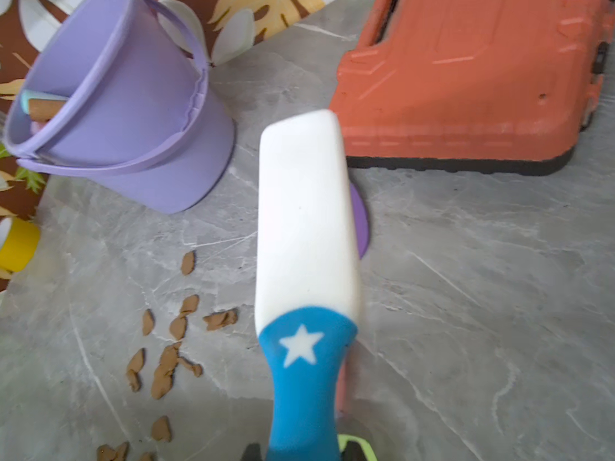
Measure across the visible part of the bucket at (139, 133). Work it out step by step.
True span ≈ 25.0 cm
Opposite edges: (45, 48), (220, 174)
Span in the image = sqrt((220 - 45)^2 + (174 - 48)^2) = 216 px
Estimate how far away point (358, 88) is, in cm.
31.8
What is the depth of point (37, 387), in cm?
51.6
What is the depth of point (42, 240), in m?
0.697
